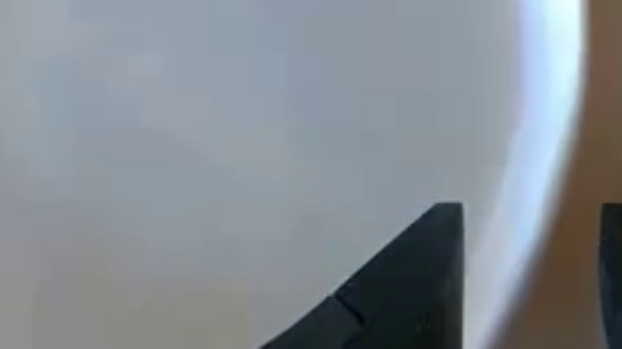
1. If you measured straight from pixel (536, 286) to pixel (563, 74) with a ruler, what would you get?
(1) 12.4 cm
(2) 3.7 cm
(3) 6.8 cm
(2)
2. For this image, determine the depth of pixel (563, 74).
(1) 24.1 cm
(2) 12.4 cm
(2)
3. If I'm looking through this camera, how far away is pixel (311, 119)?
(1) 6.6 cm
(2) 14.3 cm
(2)
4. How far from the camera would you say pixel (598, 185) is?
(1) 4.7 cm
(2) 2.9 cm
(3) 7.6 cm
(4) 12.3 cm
(4)
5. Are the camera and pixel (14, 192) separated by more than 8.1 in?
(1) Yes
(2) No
(2)
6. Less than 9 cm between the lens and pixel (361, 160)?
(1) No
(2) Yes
(1)
